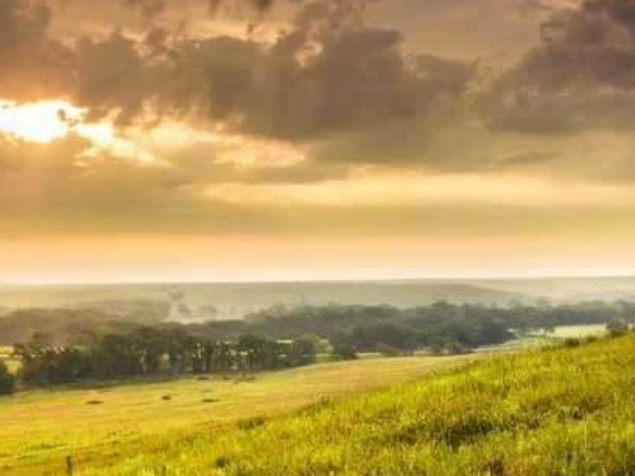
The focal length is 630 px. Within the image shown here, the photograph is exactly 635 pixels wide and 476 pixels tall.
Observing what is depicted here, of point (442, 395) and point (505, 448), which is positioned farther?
point (442, 395)

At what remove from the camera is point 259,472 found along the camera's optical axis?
9.47 m

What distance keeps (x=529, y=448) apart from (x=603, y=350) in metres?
11.0

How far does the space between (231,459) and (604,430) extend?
6464mm

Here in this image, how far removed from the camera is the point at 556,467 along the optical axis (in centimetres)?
671

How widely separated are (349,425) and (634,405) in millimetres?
5102

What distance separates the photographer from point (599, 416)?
9.27 metres

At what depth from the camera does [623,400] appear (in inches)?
388

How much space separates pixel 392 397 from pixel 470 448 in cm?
674

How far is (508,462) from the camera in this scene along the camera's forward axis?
718cm

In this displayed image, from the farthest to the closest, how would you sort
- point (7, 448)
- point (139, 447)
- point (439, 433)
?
point (7, 448) → point (139, 447) → point (439, 433)

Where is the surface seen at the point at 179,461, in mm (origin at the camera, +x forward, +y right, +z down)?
(12678, -2856, 4646)

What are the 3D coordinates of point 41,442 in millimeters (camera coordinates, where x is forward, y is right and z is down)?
(65580, -29842, 22209)

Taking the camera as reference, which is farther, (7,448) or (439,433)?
(7,448)

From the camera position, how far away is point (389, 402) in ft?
46.3

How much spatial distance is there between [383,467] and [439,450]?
104 centimetres

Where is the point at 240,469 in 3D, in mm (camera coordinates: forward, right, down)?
(9869, -1241, 3728)

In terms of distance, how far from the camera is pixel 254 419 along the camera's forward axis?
19.2m

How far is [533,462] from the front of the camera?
273 inches

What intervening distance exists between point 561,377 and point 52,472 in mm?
17707

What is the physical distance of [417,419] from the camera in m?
11.0

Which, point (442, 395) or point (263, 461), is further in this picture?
point (442, 395)

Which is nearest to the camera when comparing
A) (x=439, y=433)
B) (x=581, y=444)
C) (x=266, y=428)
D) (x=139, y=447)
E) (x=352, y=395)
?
(x=581, y=444)
